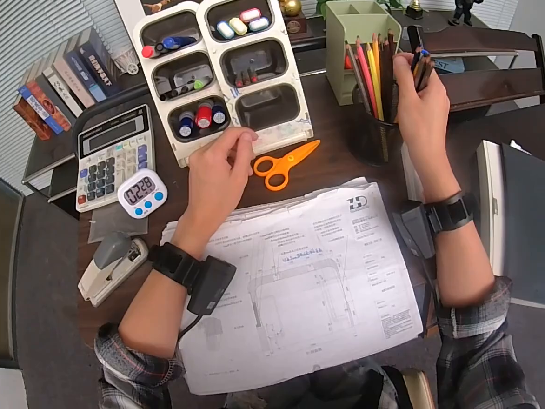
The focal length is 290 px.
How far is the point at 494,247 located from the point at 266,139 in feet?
1.341

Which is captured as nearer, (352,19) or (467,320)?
(467,320)

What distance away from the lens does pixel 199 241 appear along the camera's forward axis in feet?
1.050

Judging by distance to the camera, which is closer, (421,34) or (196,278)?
(196,278)

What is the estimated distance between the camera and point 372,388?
405mm

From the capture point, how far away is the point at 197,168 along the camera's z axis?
310mm

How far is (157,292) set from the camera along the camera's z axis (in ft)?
0.929

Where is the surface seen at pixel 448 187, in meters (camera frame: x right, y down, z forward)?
(0.188, -0.018, 0.262)

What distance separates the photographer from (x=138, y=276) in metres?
0.354

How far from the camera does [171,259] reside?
29.7 centimetres

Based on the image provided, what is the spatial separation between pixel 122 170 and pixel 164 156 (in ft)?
0.233

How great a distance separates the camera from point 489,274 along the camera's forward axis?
24.9 centimetres

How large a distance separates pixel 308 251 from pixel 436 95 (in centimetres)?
23.3

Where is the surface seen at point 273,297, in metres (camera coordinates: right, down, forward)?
(0.002, 0.107, 0.317)

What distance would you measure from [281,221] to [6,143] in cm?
148.8

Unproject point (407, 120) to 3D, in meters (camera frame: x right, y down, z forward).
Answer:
(0.143, -0.088, 0.267)

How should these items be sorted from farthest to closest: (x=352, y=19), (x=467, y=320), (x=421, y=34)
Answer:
(x=421, y=34) > (x=352, y=19) > (x=467, y=320)

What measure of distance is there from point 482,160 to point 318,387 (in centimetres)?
51.6

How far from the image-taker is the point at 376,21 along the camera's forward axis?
1.061 feet

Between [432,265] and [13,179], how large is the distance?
6.199 feet

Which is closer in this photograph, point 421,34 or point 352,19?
point 352,19

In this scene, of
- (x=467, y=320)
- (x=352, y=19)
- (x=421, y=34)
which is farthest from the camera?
(x=421, y=34)

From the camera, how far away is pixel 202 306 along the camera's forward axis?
29.7cm
